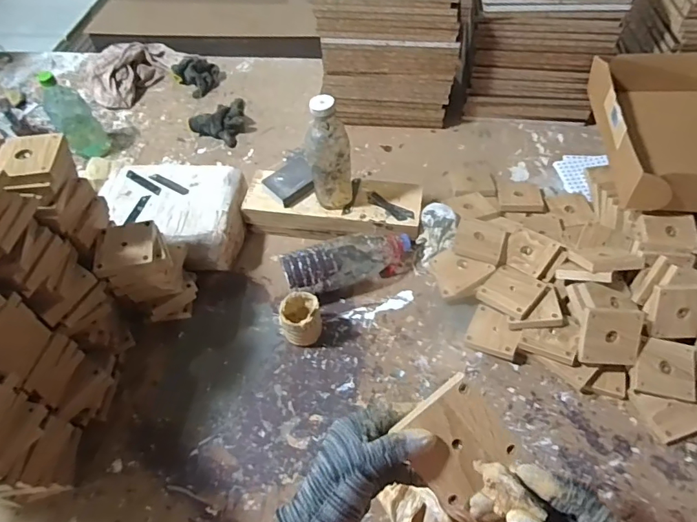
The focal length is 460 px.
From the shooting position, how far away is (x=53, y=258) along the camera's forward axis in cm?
60.0

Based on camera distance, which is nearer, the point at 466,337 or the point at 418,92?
the point at 466,337

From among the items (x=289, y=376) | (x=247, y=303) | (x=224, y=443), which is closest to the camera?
(x=224, y=443)

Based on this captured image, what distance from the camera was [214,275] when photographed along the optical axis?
88.0cm

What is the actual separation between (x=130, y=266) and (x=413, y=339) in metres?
0.455

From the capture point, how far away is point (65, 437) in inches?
23.92

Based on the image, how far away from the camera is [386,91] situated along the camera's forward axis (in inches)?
40.32

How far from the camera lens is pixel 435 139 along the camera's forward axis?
42.51 inches

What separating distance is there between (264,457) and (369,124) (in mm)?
767

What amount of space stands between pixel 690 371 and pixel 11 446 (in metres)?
0.897

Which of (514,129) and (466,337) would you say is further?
(514,129)

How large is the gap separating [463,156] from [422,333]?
45.9 centimetres

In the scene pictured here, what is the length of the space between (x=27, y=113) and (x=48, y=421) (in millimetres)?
904

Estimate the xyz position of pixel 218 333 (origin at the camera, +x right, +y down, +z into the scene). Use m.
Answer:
(-0.225, 0.125, 0.801)

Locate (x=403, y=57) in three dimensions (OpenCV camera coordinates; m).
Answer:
(0.115, -0.423, 0.956)

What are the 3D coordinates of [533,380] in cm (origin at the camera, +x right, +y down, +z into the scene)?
(29.2, 18.8, 72.6)

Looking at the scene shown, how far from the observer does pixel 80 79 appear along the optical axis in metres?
1.260

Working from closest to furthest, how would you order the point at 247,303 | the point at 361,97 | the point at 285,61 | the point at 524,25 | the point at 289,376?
the point at 289,376 → the point at 247,303 → the point at 524,25 → the point at 361,97 → the point at 285,61

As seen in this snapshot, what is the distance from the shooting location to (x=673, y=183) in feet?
2.437

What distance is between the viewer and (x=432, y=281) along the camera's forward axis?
0.852 meters

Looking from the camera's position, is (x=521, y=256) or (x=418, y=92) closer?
(x=521, y=256)

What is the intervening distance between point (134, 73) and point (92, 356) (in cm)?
81.4

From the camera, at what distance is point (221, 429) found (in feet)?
2.250
